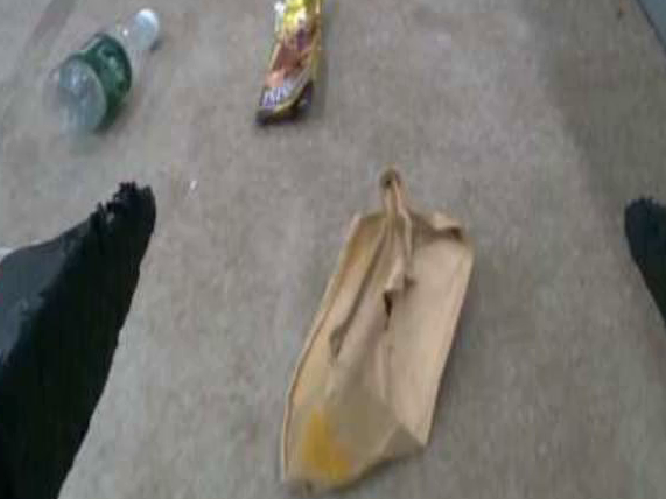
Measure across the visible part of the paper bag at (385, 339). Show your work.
Actual span ≈ 9.8 cm
Opposite edges: (314, 320), (449, 356)
Span in pixels = √((449 − 314)² + (356 − 320)²) = 140 px
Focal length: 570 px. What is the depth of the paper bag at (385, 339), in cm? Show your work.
Distance from the camera = focal length × actual span / span in pixels = 570 × 9.8 / 140 = 39.9 cm
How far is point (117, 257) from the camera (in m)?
0.098
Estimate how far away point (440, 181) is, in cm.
52.1
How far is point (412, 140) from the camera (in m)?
0.558
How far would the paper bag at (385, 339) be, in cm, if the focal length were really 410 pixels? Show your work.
Distance from the camera = focal length × actual span / span in pixels = 410 × 9.8 / 140 = 28.7 cm
